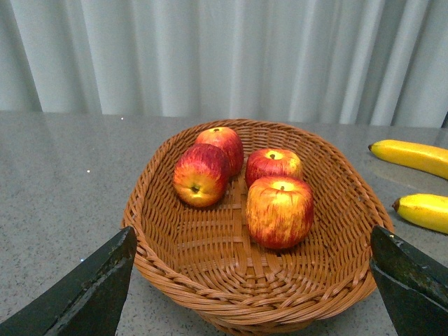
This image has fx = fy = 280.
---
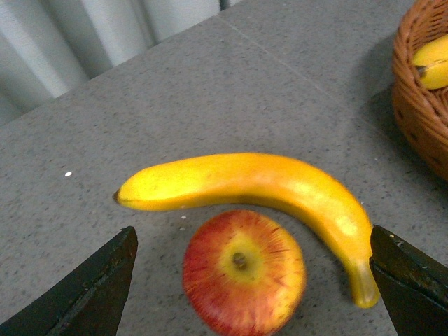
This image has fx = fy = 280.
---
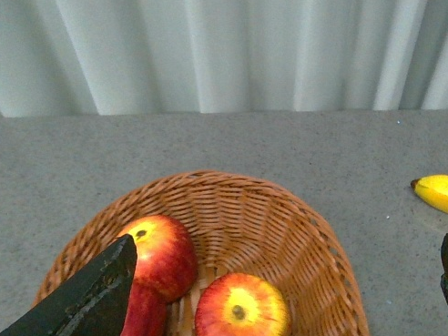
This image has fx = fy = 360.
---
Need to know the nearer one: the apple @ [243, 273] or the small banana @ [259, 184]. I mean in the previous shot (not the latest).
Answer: the apple
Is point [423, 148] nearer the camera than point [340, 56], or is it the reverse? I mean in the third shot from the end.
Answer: point [423, 148]
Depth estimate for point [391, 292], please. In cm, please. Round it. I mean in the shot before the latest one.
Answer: about 9 centimetres
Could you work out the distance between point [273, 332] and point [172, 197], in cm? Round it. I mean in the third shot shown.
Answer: about 16 centimetres
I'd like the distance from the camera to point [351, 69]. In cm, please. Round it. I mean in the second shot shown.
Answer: about 29 centimetres
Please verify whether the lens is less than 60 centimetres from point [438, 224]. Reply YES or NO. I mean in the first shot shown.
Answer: YES
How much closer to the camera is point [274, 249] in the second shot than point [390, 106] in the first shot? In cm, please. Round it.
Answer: 49 centimetres
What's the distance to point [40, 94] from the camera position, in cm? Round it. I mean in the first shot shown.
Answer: about 67 centimetres
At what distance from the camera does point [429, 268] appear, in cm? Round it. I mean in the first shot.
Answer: about 7 centimetres
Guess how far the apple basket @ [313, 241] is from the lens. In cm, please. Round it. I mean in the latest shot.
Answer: about 30 centimetres
